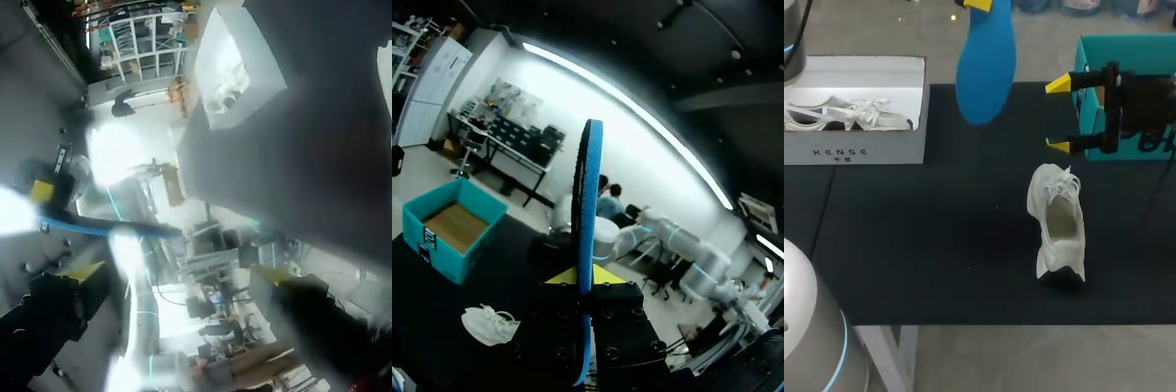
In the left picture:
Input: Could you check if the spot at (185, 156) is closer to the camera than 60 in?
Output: No.
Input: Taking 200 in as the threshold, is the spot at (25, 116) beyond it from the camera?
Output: No.
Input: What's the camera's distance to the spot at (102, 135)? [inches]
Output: Approximately 173.4 in.
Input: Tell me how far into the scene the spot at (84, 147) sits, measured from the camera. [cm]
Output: Approximately 432.8 cm.
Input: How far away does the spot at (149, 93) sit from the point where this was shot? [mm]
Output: Approximately 4498 mm.
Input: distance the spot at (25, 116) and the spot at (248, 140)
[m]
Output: Approximately 3.630 m.
